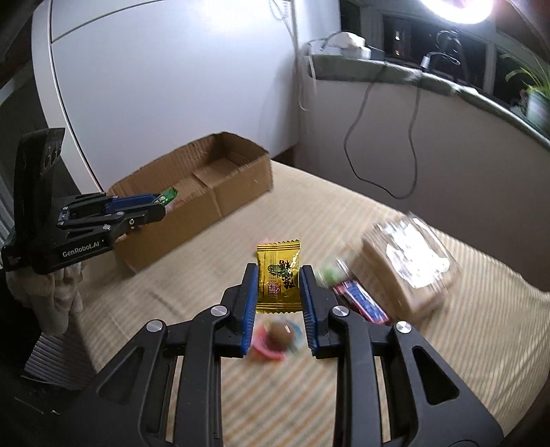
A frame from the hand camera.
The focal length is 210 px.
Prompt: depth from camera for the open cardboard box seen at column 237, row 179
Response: approximately 26.8 centimeters

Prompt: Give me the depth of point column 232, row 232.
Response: approximately 27.5 centimeters

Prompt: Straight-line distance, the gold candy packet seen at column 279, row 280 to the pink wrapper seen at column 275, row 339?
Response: approximately 8.4 centimeters

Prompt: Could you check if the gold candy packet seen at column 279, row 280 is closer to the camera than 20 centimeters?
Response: yes

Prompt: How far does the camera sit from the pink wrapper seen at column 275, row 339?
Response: approximately 16.5 centimeters

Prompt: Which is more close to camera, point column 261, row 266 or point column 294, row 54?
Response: point column 261, row 266

